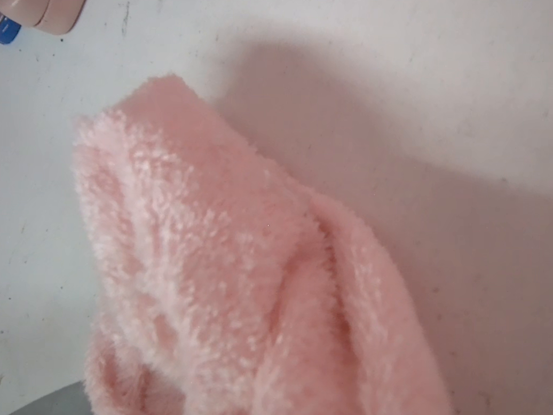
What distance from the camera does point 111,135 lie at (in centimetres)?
8.9

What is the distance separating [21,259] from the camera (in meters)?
0.218

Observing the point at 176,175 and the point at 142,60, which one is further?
the point at 142,60

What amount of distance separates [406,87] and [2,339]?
0.250 metres

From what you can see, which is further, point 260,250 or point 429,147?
point 429,147

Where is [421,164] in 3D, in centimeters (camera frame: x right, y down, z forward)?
(4.1, -1.1, 9.7)

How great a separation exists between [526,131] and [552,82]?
1.2 centimetres

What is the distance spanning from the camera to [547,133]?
82mm

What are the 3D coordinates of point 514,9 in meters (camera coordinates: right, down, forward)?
(0.062, -0.048, 0.087)

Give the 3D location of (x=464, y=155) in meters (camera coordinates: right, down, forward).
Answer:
(0.050, -0.013, 0.091)

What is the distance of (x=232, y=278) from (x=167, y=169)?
27mm

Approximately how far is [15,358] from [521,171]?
0.253 metres

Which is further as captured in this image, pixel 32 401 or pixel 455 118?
pixel 32 401

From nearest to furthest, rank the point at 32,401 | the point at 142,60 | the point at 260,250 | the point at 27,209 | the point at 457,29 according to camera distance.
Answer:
the point at 260,250
the point at 457,29
the point at 142,60
the point at 32,401
the point at 27,209

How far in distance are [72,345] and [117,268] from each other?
0.121 metres

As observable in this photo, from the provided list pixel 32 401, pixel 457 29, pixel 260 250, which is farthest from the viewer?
pixel 32 401

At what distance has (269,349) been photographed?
6.9 cm

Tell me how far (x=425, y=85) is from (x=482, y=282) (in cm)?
5.2

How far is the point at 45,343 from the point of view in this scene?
195 millimetres

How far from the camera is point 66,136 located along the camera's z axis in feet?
0.673

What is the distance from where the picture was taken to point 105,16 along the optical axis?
19.6cm

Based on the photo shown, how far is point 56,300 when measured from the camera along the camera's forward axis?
19.3cm

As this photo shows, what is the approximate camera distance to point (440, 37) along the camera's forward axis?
0.317 ft
